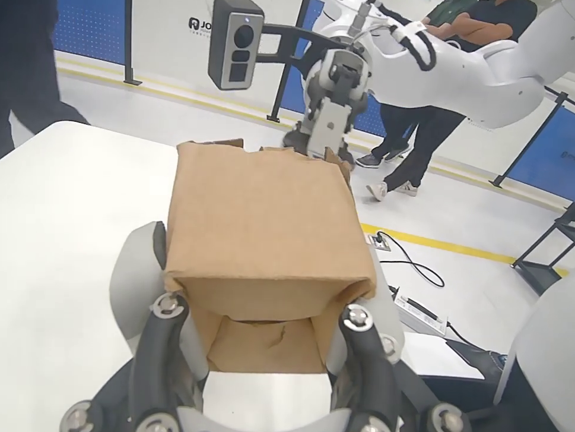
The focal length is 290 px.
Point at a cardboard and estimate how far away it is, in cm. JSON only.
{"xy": [267, 254], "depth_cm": 9.6}
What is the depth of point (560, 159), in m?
3.213
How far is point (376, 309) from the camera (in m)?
0.098
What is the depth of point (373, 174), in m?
2.603
